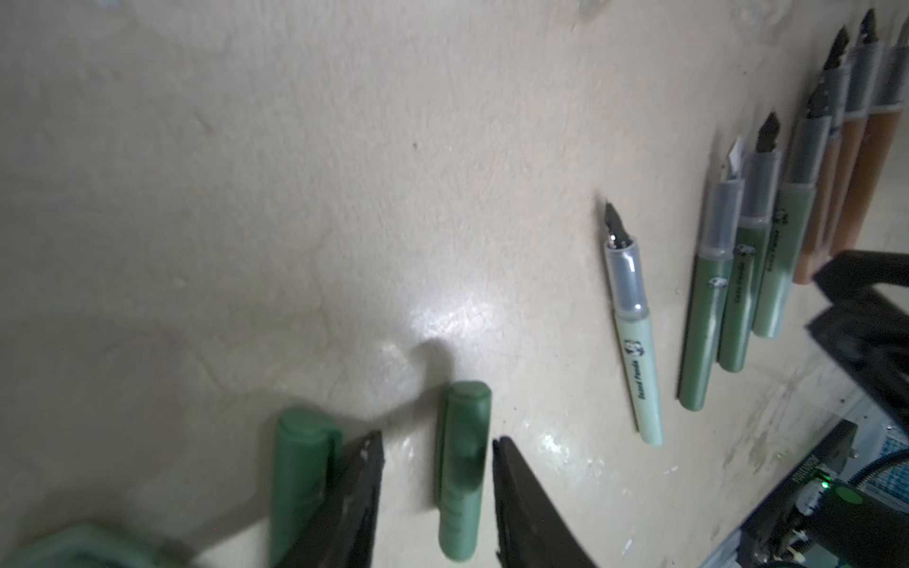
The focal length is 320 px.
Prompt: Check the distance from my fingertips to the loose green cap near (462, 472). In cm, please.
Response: 1.0

